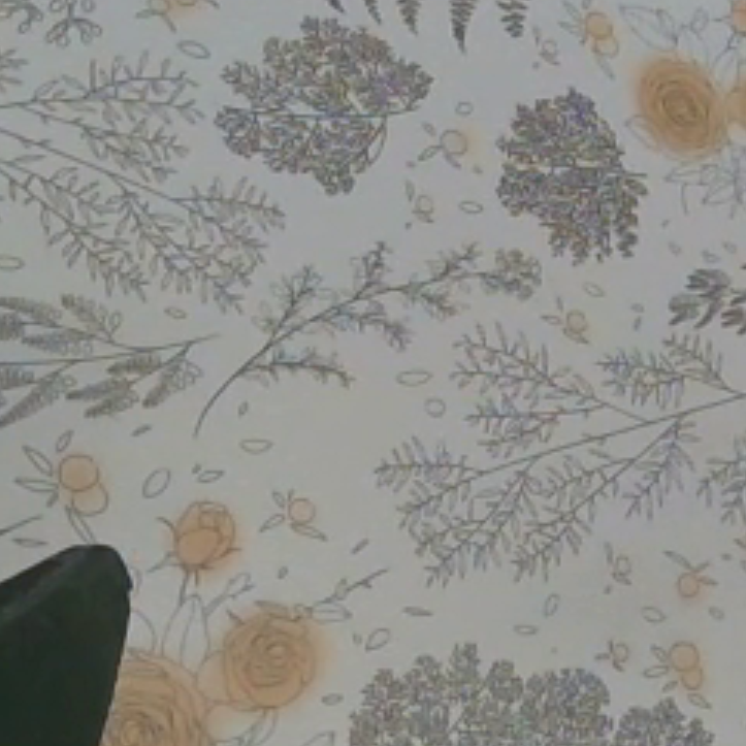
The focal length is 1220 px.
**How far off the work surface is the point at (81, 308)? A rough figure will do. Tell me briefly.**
Its height is 0.00 m.

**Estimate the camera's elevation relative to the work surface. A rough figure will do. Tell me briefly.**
The camera is at 0.34 m.

